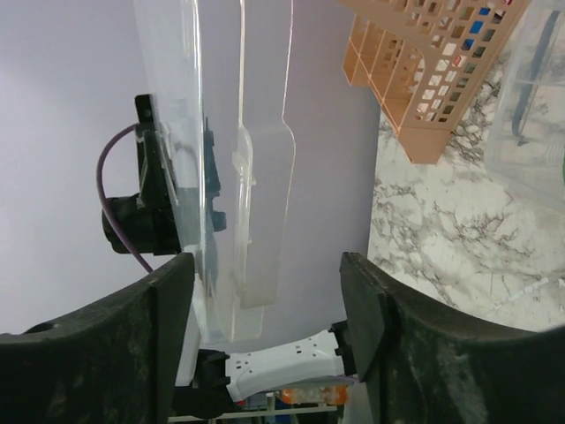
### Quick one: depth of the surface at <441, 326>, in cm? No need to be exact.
7cm

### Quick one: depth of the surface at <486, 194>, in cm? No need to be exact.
45cm

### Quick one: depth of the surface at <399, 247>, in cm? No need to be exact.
69cm

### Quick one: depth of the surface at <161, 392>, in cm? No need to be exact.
10cm

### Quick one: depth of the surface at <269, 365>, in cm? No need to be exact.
58cm

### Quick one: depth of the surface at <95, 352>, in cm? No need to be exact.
7cm

